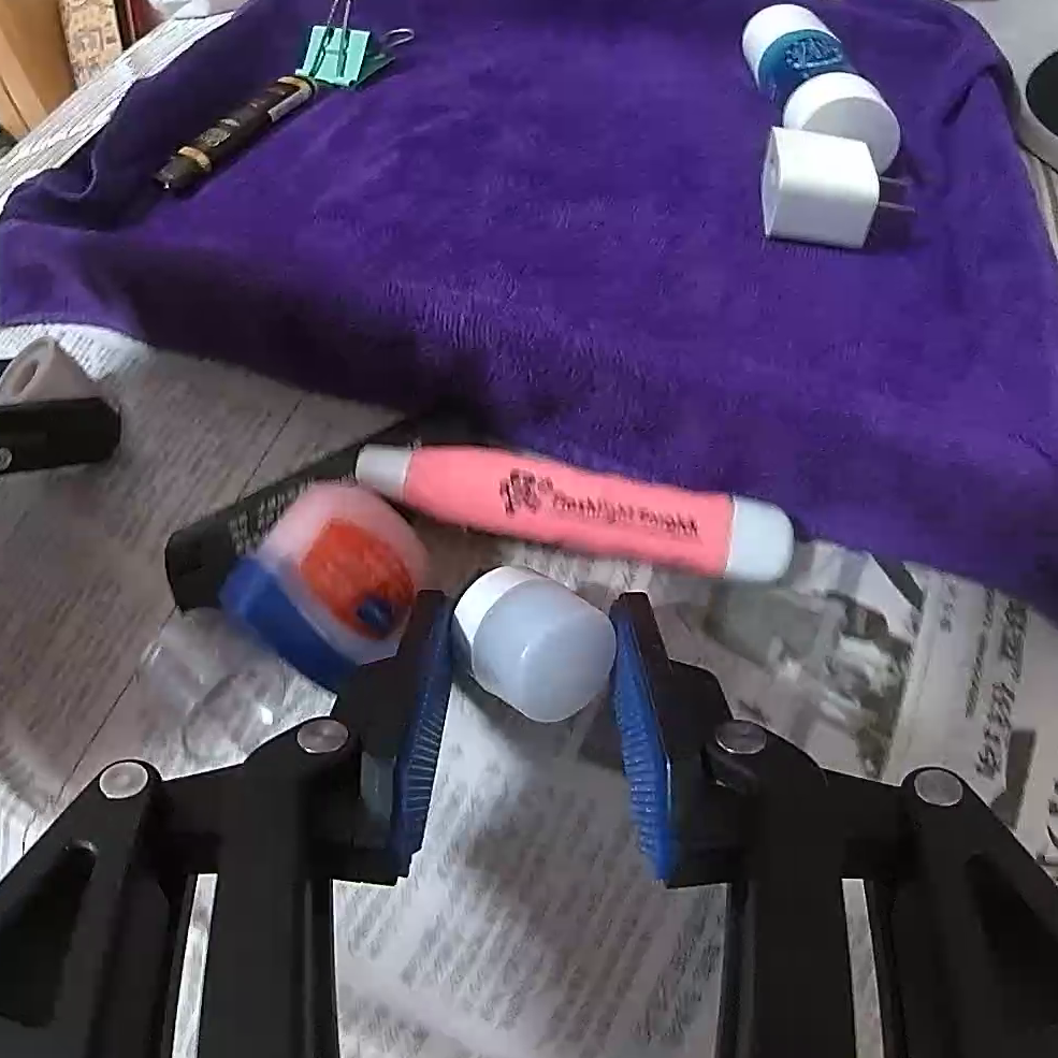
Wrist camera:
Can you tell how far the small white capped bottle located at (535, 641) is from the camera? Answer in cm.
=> around 10.1cm
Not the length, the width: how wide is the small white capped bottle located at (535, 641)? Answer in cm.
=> around 2.9cm
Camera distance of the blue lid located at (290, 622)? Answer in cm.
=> around 10.8cm
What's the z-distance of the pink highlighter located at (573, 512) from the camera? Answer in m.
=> around 0.124m
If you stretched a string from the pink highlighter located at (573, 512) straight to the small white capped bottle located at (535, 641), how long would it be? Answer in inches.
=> around 1.2in
